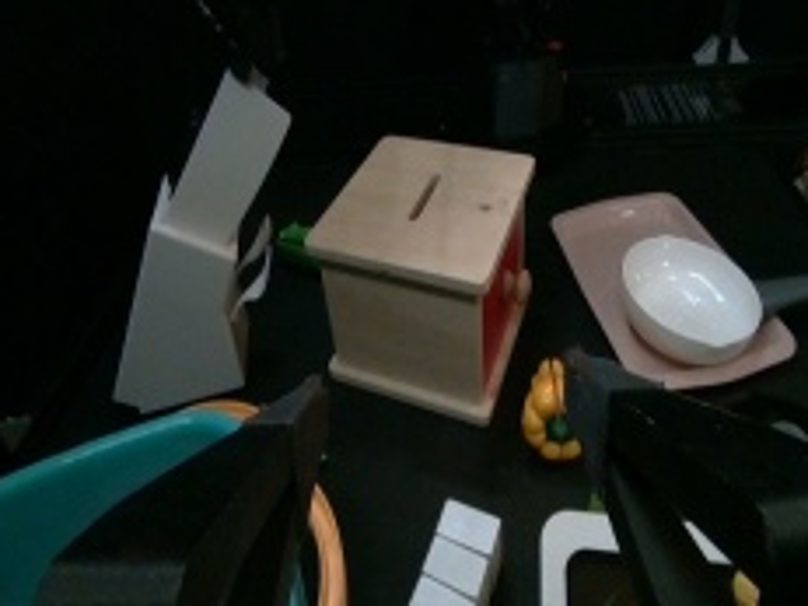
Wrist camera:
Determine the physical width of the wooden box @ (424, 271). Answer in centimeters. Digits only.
14.2

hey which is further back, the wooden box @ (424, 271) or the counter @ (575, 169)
counter

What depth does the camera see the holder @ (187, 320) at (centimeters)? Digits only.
39.2

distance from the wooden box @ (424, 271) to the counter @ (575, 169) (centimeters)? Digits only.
32.0

